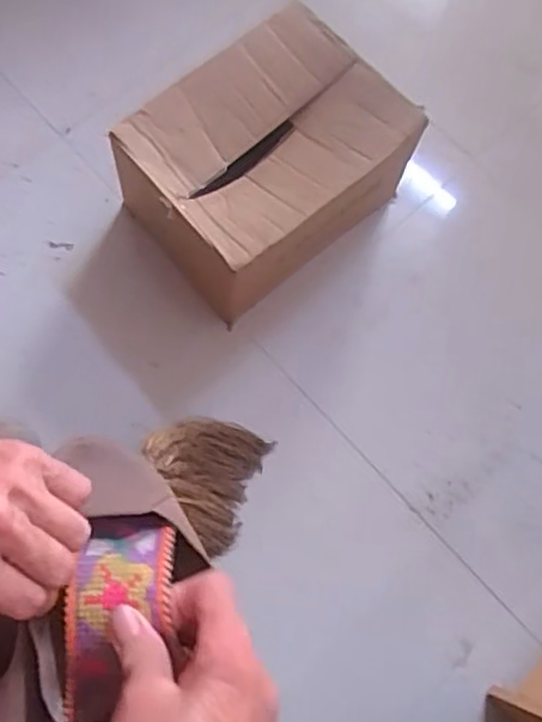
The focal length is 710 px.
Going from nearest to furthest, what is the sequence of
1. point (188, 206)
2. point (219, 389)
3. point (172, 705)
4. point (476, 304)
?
point (172, 705) → point (188, 206) → point (219, 389) → point (476, 304)

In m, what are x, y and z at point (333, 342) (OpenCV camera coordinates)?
(0.107, -0.039, 1.291)

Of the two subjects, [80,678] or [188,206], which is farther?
[188,206]

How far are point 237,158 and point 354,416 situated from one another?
48.5 centimetres

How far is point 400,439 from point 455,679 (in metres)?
0.368

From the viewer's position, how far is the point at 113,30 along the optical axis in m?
1.449

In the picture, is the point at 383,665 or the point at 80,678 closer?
the point at 80,678

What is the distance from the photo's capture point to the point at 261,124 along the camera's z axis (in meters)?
1.180

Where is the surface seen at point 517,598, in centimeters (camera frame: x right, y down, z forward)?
(38.3, 36.7, 119.7)

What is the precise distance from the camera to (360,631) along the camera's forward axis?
1.190 m

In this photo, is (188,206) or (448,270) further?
(448,270)

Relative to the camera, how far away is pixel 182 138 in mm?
1155

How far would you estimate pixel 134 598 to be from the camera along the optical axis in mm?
383

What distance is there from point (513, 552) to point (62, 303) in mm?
881

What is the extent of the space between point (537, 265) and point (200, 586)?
48.42 inches

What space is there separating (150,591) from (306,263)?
3.269 ft

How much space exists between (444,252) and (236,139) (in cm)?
48.0

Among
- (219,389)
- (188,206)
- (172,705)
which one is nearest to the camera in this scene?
(172,705)

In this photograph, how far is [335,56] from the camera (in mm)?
1196

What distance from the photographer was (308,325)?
1295 millimetres

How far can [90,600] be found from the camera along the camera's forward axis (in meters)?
0.385

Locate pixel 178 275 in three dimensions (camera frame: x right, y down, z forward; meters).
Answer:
(-0.173, -0.162, 1.293)

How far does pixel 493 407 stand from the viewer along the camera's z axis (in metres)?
1.291
